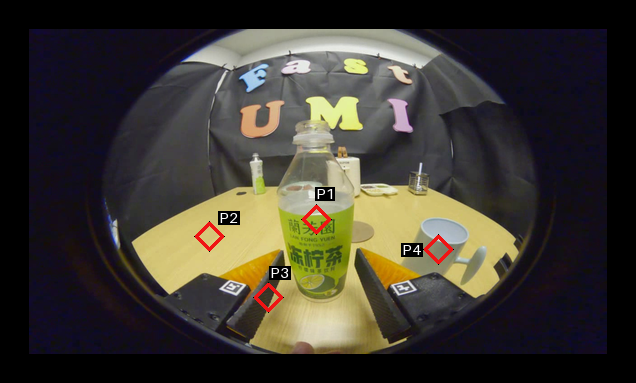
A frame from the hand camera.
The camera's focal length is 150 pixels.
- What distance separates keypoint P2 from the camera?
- 24.7 centimeters
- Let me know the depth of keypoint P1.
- 9.5 centimeters
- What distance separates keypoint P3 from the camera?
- 7.6 centimeters
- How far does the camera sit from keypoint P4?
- 9.4 centimeters
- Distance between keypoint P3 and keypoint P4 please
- 15.5 centimeters
